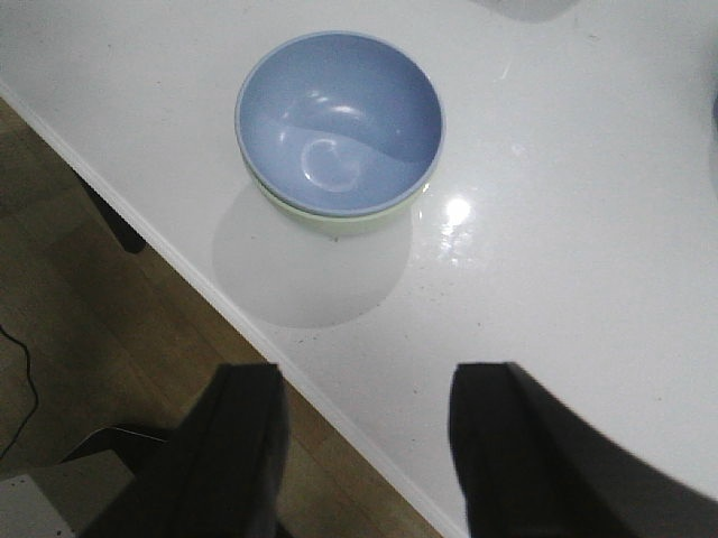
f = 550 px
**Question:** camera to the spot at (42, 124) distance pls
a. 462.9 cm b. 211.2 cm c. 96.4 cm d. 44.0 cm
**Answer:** d

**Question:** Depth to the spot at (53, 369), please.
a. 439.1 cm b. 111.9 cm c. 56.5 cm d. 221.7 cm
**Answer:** b

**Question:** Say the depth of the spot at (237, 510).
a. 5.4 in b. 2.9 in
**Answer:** b

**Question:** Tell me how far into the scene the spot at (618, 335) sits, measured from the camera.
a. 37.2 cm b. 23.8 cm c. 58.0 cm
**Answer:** a

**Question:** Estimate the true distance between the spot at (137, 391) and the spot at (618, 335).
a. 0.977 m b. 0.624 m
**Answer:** a

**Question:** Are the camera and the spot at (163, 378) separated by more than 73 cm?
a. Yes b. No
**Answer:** a

